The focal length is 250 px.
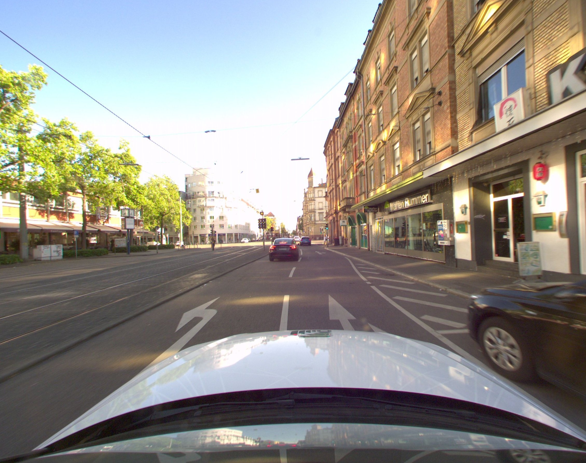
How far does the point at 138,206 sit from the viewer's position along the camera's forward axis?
38083 millimetres

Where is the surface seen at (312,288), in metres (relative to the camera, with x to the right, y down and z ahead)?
(0.59, 1.64, 7.33)

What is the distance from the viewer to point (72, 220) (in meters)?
32.5

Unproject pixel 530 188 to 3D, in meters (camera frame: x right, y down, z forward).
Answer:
(6.60, -1.16, 6.59)

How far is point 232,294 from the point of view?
6.93 metres

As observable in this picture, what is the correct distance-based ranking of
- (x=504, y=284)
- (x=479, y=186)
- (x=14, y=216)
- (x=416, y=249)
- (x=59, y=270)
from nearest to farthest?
1. (x=504, y=284)
2. (x=479, y=186)
3. (x=416, y=249)
4. (x=59, y=270)
5. (x=14, y=216)

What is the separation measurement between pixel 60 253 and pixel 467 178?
111 ft

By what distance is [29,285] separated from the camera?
9.95 m

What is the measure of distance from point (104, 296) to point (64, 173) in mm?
23221

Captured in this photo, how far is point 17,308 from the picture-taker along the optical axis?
6.15 metres

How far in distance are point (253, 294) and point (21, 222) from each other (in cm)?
3212

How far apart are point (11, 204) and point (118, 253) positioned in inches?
427

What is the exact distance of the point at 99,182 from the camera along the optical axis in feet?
96.6

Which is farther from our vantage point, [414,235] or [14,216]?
[14,216]

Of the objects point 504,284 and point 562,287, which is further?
point 504,284

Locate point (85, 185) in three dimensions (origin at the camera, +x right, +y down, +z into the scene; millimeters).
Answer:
(-22890, -5060, 29527)

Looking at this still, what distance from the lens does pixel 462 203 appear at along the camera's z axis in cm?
933

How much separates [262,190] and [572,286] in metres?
21.5

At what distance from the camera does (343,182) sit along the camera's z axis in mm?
31393

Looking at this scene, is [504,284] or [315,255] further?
[315,255]

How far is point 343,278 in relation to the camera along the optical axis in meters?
8.86

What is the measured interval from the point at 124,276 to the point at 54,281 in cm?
237

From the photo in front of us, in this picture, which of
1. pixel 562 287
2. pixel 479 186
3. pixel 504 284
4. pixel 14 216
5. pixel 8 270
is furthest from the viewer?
pixel 14 216
